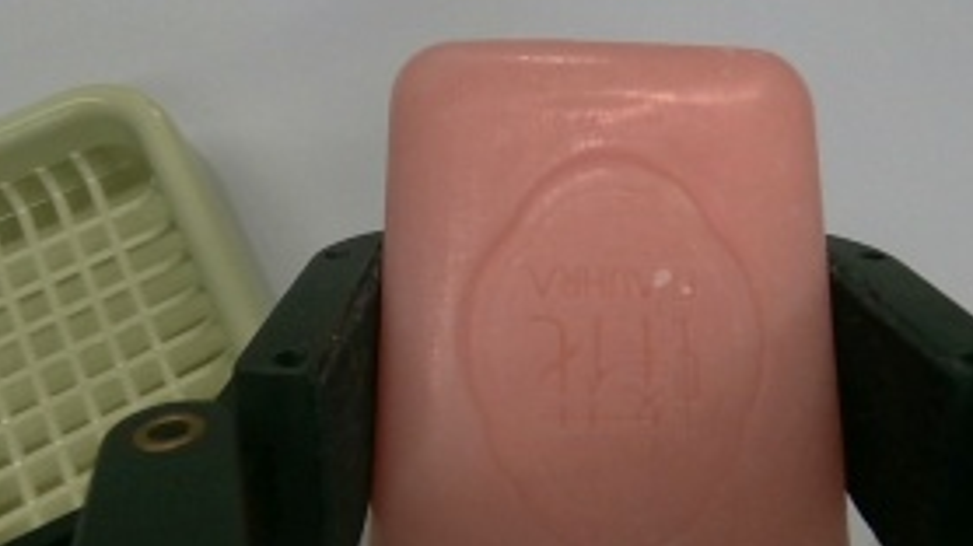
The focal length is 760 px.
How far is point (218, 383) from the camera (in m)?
0.17
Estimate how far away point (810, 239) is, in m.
0.08
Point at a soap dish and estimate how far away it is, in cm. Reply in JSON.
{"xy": [26, 288], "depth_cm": 17.8}
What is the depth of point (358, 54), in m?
0.23
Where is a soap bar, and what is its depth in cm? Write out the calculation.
Pixel: (610, 502)
Edges: (383, 353), (831, 353)
Size in the image = 831 − 383 = 448 px
True size ≈ 4.9 cm
Depth = focal length × true size / size in the image = 760 × 4.9 / 448 = 8.3 cm
